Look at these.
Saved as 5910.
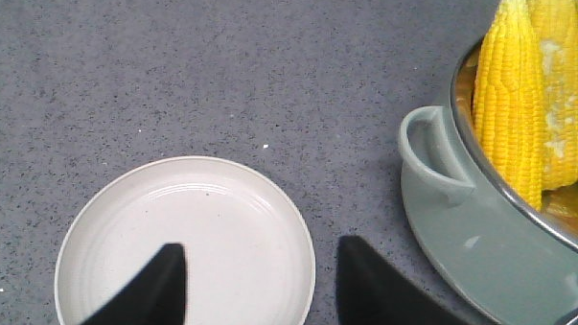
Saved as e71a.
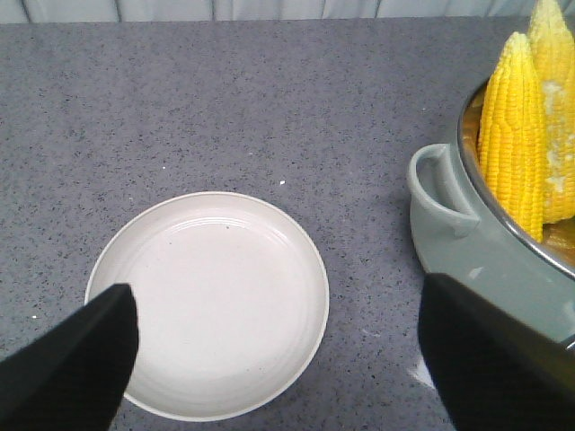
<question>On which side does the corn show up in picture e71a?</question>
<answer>right</answer>
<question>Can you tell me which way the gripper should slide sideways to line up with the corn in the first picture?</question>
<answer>right</answer>
